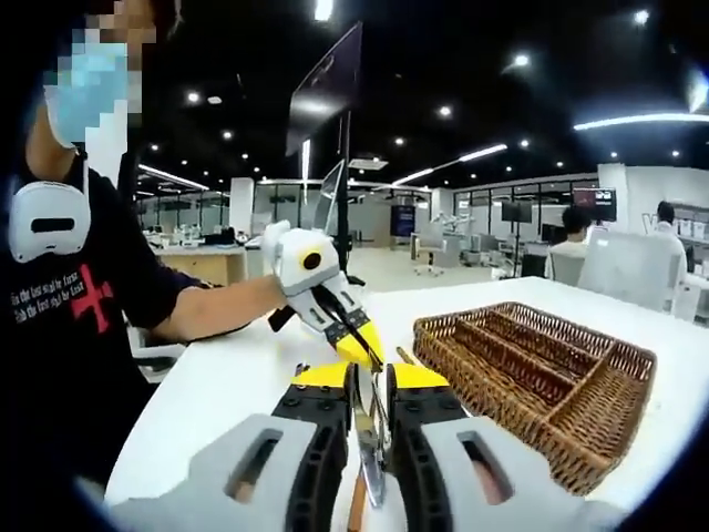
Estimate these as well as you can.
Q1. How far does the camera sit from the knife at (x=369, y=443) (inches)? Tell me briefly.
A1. The knife at (x=369, y=443) sits 6.6 in from the camera.

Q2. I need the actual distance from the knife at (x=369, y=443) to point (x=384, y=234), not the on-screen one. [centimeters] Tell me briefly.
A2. A string stretched from the knife at (x=369, y=443) to point (x=384, y=234) would measure 567.2 cm.

